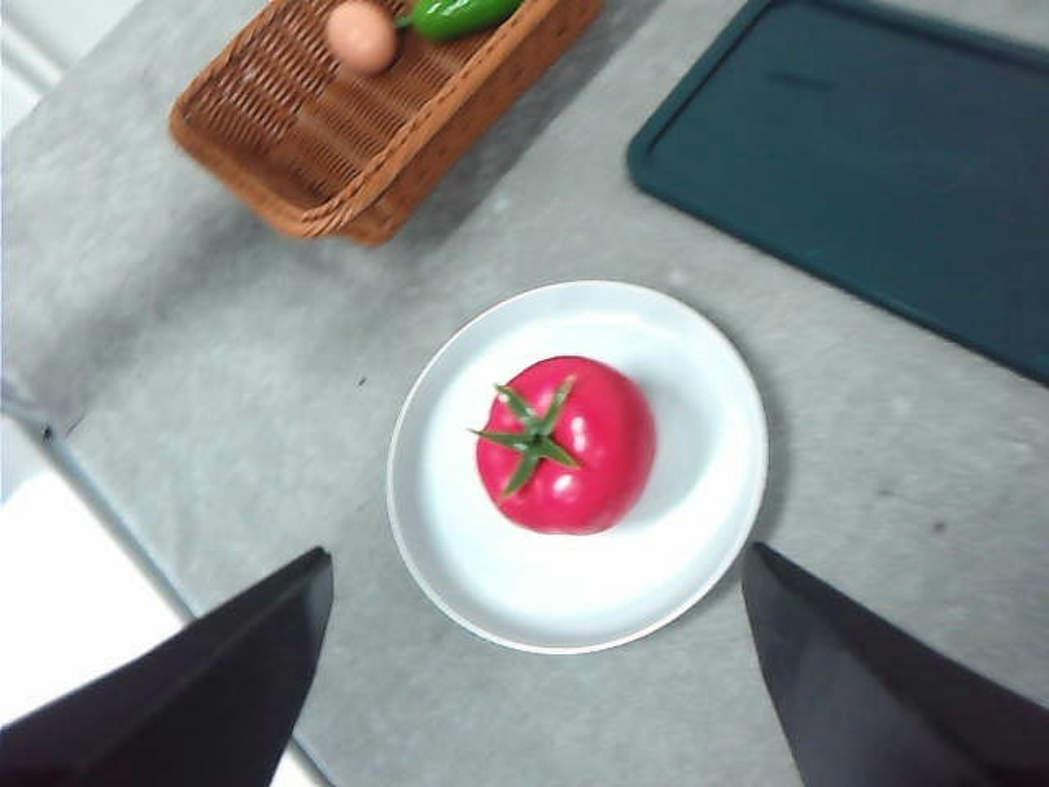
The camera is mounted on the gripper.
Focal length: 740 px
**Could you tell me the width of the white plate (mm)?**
186 millimeters

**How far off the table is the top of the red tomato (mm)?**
64 millimeters

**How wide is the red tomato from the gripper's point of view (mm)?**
74 millimeters

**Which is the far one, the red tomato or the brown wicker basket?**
the brown wicker basket

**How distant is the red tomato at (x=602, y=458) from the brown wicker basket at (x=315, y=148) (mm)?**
337 millimeters

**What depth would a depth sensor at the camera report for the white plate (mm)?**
348 millimeters

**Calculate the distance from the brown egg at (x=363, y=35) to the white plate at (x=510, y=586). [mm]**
368 millimeters

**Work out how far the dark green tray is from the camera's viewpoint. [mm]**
374 millimeters

